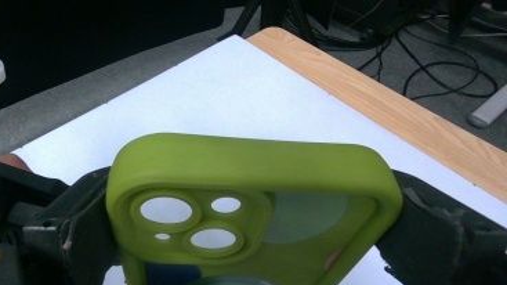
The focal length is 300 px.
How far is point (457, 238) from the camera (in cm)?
5.7
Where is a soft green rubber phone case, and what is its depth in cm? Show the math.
Pixel: (249, 217)
Edges: (111, 226), (373, 243)
Span in the image = √((373 - 111)² + (243 - 226)²) = 263 px
Physical span ≈ 6.8 cm
Distance from the camera = focal length × physical span / span in the image = 300 × 6.8 / 263 = 7.8 cm
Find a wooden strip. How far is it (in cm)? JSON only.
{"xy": [464, 154], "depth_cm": 37.9}
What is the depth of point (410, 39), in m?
1.503
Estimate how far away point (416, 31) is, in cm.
153.5
